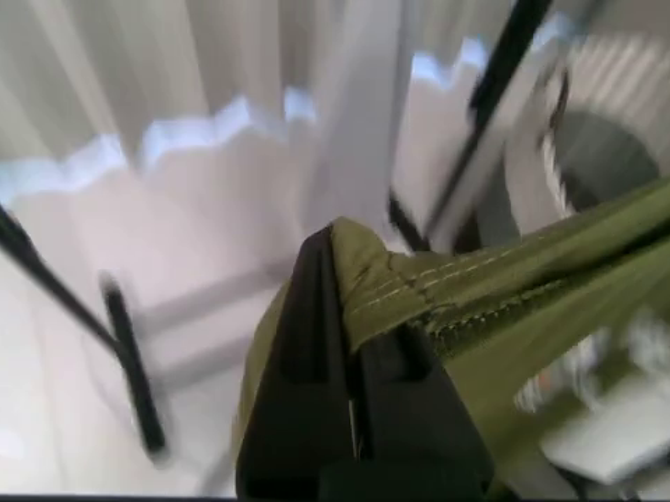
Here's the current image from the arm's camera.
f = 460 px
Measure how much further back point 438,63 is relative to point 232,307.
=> 0.467 meters
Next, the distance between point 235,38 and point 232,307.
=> 0.643 meters
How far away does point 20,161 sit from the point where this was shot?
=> 1.056 meters
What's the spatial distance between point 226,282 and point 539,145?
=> 0.687 meters
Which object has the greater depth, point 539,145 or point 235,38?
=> point 235,38
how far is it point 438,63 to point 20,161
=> 1.245 meters
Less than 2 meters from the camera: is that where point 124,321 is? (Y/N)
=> Y
